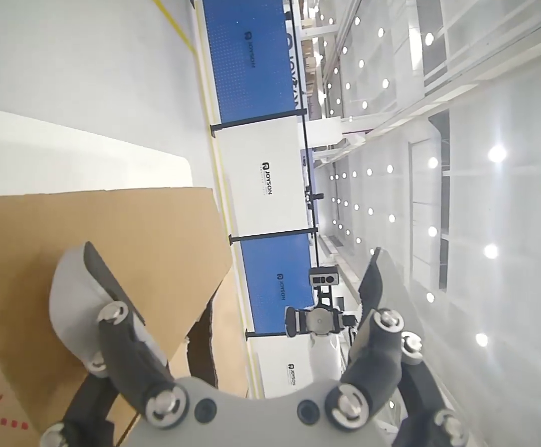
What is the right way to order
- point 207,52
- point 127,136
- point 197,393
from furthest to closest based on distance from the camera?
1. point 207,52
2. point 127,136
3. point 197,393

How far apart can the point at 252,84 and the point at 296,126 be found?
684 mm

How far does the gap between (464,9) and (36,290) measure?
18.219ft

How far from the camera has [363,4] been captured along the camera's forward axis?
543.3 centimetres

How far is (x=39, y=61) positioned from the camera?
33.31 inches

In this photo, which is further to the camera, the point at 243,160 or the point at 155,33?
the point at 243,160

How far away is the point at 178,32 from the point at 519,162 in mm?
4557

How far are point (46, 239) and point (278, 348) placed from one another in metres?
3.773

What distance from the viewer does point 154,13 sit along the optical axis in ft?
5.992

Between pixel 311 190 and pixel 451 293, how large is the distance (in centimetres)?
379.9

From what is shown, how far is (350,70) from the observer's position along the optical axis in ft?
20.709

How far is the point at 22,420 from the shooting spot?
0.063 meters

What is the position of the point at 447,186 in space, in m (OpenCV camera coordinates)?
(3.257, -0.677, 4.520)

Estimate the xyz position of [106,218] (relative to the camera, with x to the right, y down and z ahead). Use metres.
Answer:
(-0.080, -0.002, 0.113)

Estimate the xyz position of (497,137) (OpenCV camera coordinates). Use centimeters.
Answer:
(336.5, -128.2, 359.0)

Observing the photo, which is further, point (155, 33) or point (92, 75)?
point (155, 33)

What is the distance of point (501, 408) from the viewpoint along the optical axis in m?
3.588

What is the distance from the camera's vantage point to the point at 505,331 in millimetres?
3647

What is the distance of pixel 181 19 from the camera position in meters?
2.355

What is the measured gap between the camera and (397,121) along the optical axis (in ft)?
16.421

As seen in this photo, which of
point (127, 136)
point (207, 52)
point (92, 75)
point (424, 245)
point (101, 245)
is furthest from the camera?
point (424, 245)

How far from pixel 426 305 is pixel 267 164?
15.937ft

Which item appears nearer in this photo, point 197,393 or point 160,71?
point 197,393
